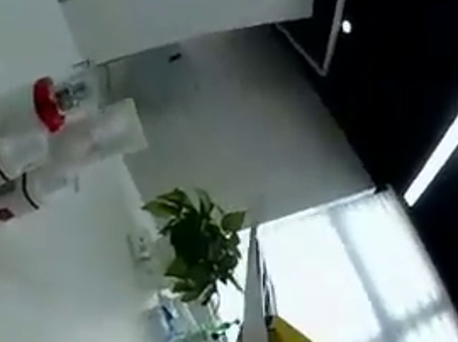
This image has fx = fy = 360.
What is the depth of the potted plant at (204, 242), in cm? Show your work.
Actual size ~ 31.2 cm
Edge pixels: (190, 197), (218, 287)
Apparent size = sqrt((218 - 190)**2 + (287 - 197)**2) = 94 px
Depth = focal length * actual size / apparent size = 360 * 31.2 / 94 = 119.5 cm
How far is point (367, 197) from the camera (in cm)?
288.6
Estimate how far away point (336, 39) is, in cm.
283.9
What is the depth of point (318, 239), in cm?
271.0
